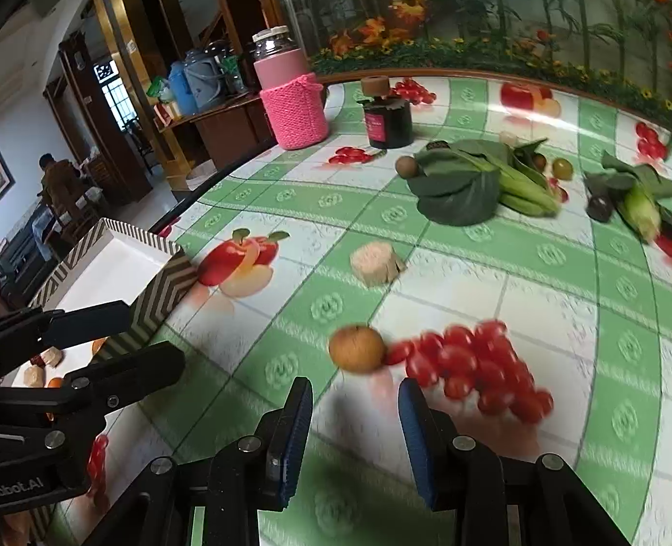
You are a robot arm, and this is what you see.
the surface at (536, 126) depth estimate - 31.1cm
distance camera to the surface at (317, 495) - 11.1cm
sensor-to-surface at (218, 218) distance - 31.8cm
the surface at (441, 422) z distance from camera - 8.3cm
